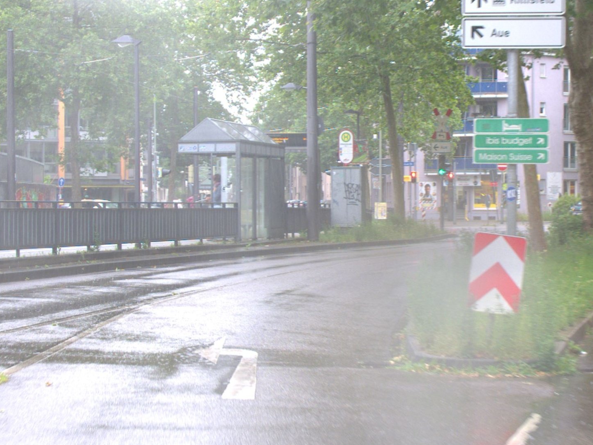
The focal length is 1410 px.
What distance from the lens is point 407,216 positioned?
44.6 ft

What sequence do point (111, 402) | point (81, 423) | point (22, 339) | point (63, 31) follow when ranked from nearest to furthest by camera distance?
point (81, 423) → point (111, 402) → point (22, 339) → point (63, 31)

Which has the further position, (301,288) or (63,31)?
(63,31)

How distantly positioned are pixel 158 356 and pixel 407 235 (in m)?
2.68

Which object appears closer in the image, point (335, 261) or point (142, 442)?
point (142, 442)

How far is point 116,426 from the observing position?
970 centimetres

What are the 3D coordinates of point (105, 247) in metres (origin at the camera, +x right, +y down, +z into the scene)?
(-3.80, 0.49, 28.09)

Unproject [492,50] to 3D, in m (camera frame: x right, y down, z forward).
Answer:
(2.61, -2.28, 18.80)

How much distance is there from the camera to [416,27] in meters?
18.9

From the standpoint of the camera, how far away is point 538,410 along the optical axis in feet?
43.8

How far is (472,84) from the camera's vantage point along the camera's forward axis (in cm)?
1887

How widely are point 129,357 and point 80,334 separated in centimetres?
225

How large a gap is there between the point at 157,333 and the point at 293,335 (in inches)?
114

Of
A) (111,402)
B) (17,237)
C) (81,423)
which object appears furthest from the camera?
(17,237)

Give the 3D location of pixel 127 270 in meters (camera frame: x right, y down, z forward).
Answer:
(-3.28, 0.91, 27.26)

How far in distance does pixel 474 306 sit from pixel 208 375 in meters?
2.64

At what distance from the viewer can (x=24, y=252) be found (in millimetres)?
27334

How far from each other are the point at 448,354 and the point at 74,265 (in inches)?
538

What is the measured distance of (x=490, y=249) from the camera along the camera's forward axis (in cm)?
1355

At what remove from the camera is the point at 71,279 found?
24.5 m

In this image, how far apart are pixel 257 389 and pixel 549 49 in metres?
8.68

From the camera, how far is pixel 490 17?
18809 millimetres

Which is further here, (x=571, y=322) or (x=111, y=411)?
(x=571, y=322)
